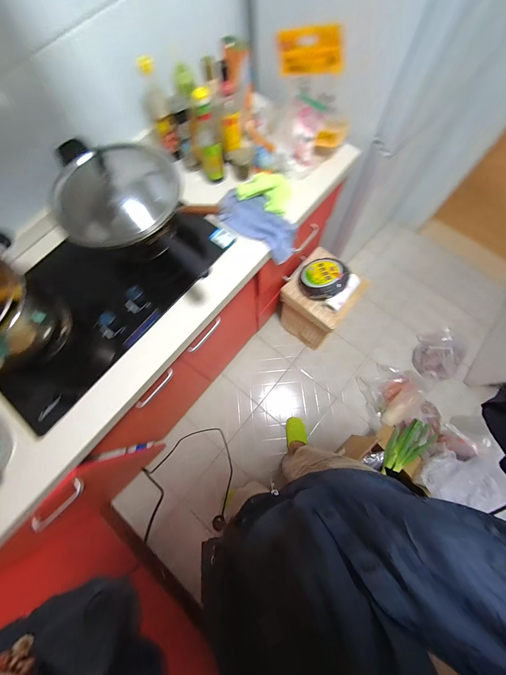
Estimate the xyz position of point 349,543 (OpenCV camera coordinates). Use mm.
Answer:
(96, 205, 260)

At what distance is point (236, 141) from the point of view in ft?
2.672

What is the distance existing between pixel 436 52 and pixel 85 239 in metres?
1.012

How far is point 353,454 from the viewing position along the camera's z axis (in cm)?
118.3

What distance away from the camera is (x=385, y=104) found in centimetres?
77.4

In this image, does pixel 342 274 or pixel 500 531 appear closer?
pixel 500 531

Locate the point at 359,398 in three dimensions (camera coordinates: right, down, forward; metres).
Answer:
(0.575, 0.329, 1.414)

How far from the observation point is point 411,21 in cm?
62.6

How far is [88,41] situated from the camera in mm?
822

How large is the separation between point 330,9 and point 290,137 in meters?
0.361

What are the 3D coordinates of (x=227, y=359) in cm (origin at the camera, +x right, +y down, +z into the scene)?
(-13.1, 11.2, 134.3)

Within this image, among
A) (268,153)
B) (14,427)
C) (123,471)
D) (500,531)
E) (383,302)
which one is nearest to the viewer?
(500,531)

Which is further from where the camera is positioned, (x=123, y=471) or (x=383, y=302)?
(x=383, y=302)

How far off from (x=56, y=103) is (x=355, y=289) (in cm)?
126.8

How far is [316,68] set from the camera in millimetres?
717

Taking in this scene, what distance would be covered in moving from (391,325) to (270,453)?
1035mm

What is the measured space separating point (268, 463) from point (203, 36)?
177.8 cm

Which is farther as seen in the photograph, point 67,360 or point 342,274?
point 342,274

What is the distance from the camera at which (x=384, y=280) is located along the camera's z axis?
1.537 meters

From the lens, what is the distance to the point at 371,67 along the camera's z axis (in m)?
0.748

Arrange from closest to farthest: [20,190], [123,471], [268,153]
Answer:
[268,153] < [20,190] < [123,471]

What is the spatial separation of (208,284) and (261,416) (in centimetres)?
93.2

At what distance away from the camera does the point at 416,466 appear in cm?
108.9
